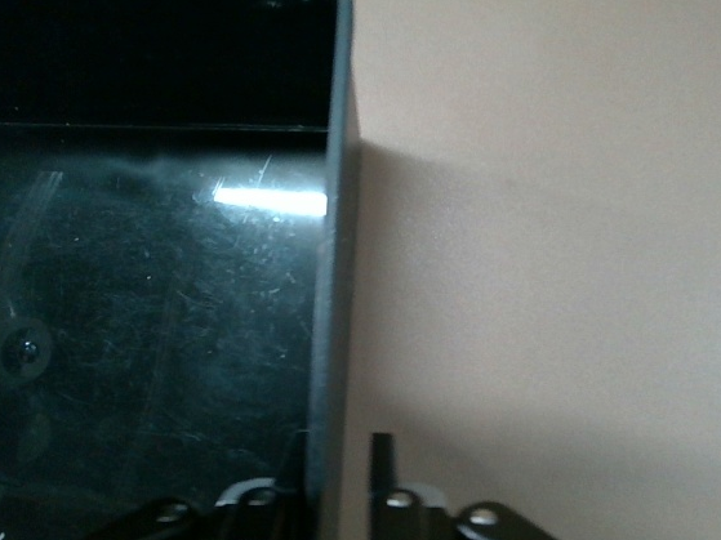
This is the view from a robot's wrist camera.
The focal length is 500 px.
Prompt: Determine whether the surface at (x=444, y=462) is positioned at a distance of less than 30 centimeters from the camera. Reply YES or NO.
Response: YES

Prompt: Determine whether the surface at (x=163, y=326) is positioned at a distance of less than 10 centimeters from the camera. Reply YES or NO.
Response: NO

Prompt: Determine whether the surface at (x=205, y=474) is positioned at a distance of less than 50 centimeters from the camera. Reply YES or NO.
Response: YES

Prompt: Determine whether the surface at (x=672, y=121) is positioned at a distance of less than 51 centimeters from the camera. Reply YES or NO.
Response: YES

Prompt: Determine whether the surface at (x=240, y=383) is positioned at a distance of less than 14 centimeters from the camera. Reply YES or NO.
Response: NO

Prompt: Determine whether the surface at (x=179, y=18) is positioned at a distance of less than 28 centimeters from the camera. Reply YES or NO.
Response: YES

